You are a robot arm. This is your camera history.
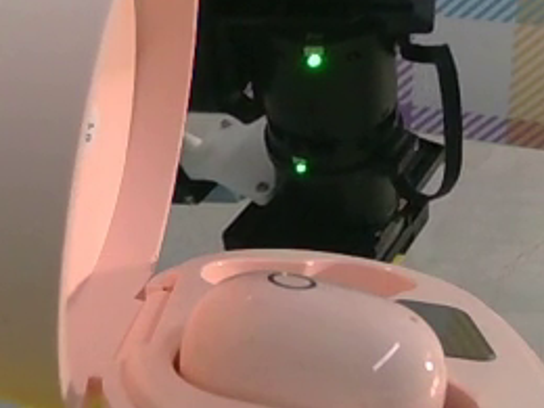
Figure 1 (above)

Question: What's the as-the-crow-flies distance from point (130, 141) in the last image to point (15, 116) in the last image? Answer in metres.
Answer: 0.041 meters

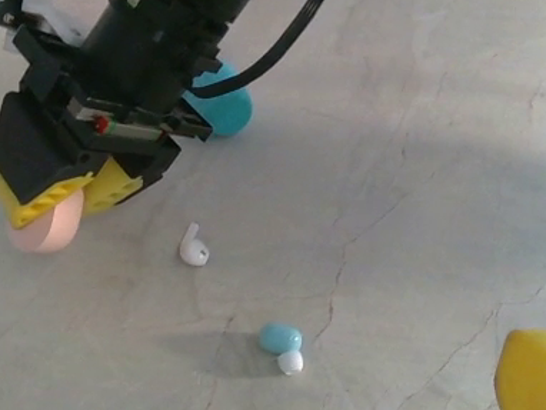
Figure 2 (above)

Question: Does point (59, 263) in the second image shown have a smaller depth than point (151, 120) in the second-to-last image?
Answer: no

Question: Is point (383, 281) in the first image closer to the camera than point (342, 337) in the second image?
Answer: yes

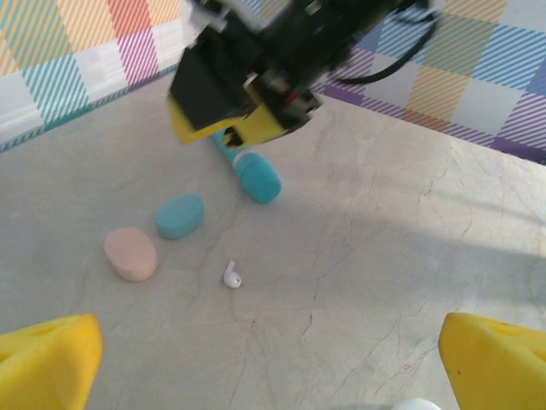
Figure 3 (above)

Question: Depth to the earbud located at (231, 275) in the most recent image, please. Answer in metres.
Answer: 0.332 meters

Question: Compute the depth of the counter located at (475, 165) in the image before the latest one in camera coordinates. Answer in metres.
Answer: 0.392 meters

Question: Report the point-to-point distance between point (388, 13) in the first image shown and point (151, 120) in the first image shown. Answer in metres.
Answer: 0.215 meters

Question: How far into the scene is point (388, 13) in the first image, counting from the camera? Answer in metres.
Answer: 0.297 meters

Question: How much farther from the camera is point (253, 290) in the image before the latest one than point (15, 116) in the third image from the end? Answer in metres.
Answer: 0.264 meters

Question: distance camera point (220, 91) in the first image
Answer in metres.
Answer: 0.321 meters

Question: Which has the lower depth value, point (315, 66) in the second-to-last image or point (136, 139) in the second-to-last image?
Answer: point (136, 139) in the second-to-last image

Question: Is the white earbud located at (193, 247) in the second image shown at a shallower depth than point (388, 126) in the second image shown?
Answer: yes

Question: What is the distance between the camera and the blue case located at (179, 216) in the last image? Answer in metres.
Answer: 0.367 meters

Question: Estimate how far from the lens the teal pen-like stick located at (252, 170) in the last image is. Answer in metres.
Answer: 0.411 meters

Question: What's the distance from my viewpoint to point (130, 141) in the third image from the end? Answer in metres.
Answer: 0.099 meters

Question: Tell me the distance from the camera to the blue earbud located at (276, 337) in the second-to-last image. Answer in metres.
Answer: 0.290 meters

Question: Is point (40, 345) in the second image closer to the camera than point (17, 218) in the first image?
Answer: no

